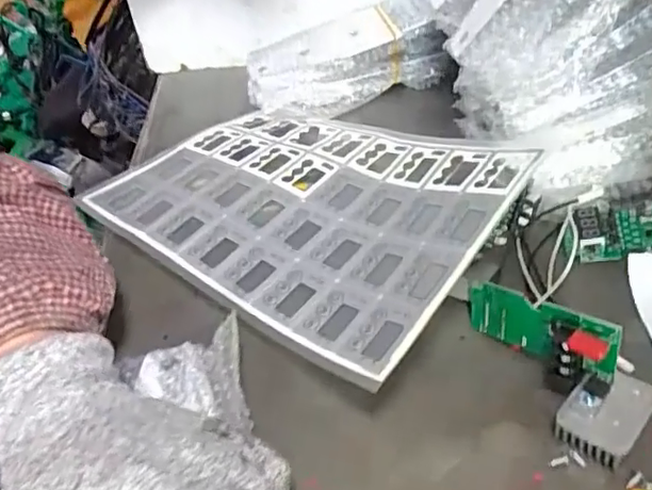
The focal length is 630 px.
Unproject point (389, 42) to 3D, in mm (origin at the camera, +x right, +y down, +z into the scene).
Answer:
(52, -165, 513)

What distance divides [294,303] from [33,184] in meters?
0.15

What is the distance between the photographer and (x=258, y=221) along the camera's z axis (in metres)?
0.40

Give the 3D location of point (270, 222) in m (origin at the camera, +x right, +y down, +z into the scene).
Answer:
(-0.036, -0.015, 0.400)

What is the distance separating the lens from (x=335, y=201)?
1.340 feet

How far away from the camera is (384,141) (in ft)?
1.45

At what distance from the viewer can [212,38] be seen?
584mm

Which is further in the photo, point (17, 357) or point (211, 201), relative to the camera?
point (211, 201)

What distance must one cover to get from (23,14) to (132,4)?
150.3cm

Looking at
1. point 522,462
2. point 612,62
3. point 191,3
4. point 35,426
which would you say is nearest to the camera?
point 35,426

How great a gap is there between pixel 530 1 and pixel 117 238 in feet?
0.97

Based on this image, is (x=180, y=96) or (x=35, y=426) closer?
(x=35, y=426)

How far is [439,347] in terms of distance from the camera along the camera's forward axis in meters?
0.35

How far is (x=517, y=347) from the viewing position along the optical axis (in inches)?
13.44

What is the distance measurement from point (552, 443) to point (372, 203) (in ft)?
0.57

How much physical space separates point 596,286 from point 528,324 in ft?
0.25

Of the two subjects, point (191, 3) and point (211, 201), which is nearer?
point (211, 201)

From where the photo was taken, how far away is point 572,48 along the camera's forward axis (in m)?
0.37

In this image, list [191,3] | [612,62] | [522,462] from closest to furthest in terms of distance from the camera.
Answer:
[522,462] < [612,62] < [191,3]

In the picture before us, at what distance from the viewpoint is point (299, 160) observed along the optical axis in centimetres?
44.1

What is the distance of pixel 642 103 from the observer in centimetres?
39.0

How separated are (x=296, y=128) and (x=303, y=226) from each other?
0.12 metres

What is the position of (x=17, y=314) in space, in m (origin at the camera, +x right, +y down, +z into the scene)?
(-0.141, 0.032, 0.289)
